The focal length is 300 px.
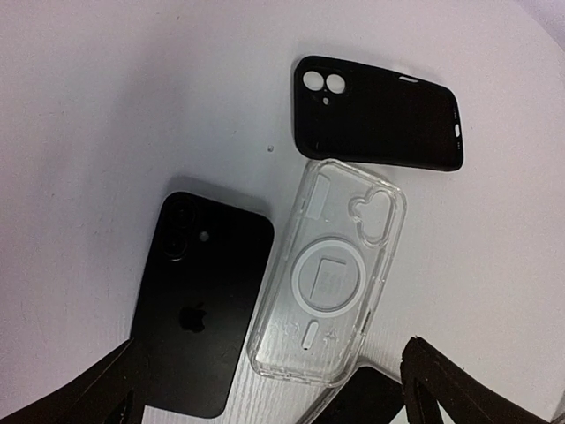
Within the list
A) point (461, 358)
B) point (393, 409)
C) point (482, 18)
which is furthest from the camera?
point (482, 18)

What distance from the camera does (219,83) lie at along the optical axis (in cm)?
19.3

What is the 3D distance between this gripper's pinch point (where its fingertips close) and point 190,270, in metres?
0.098

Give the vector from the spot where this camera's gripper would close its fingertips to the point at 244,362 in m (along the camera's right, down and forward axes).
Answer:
(-0.019, 0.053, 0.092)

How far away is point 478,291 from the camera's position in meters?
0.234

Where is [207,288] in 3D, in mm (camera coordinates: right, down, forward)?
(-41, 50, 178)

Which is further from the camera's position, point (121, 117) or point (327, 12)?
point (327, 12)

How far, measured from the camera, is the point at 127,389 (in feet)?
0.256

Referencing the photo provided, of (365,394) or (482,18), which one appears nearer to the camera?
(365,394)

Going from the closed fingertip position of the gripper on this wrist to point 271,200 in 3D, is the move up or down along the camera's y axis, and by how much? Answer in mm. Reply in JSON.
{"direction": "up", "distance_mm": 57}

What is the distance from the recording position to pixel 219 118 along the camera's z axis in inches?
7.55

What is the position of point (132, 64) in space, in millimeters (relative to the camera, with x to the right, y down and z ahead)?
(-100, -101, 181)

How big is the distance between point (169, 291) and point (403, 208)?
178 millimetres

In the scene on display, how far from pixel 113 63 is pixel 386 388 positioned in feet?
1.046

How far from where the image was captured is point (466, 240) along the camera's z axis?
23.2 cm

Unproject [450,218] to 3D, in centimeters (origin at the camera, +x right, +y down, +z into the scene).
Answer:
(15.2, 1.0, 22.9)

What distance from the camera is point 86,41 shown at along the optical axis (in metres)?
0.173

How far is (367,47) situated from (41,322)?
329 millimetres

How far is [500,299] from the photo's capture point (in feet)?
0.794

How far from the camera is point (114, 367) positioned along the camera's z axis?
0.072 metres

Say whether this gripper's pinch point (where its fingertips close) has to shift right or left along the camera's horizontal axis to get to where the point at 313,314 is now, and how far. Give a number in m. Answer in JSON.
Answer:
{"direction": "right", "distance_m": 0.028}

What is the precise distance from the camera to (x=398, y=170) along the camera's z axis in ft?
0.718

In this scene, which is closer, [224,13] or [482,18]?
[224,13]

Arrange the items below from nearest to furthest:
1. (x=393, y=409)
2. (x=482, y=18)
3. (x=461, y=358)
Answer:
(x=393, y=409), (x=461, y=358), (x=482, y=18)

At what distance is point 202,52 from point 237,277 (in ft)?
0.513

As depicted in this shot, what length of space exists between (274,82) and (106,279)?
176mm

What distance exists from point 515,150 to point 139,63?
375mm
